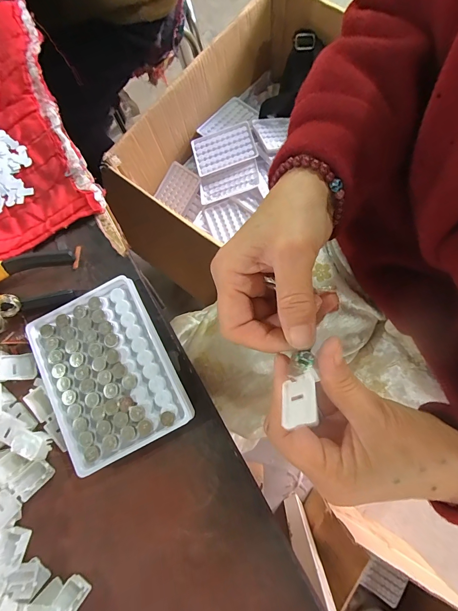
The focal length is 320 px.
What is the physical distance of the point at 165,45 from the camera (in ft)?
2.288

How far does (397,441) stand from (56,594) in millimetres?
266

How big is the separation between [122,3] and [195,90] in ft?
0.563

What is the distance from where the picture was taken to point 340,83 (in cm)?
21.8

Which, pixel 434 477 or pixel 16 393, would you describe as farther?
pixel 16 393

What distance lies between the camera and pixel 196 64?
0.595 m

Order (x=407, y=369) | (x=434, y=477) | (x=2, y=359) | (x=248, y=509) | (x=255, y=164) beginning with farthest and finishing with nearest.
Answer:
(x=255, y=164), (x=407, y=369), (x=2, y=359), (x=248, y=509), (x=434, y=477)

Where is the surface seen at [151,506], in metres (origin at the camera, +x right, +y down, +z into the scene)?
(-0.060, 0.156, 0.247)

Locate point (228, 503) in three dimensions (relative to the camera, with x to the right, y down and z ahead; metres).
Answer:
(0.000, 0.151, 0.244)

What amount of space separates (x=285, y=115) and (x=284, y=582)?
2.491ft

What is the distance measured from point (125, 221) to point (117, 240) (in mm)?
373

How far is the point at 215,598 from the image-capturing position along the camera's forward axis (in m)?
0.231

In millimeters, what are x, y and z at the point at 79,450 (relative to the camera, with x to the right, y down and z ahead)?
(-115, 111, 243)

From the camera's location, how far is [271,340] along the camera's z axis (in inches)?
7.51

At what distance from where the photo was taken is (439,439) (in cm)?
17.7

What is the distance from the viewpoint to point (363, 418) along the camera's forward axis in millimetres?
176

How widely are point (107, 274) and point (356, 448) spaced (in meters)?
0.239

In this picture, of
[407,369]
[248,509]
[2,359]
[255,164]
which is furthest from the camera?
[255,164]

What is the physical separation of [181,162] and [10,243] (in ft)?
1.806

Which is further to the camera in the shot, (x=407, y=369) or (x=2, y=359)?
(x=407, y=369)

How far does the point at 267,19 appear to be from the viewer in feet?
2.105

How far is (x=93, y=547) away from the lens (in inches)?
9.65

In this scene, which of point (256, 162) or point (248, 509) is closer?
point (248, 509)
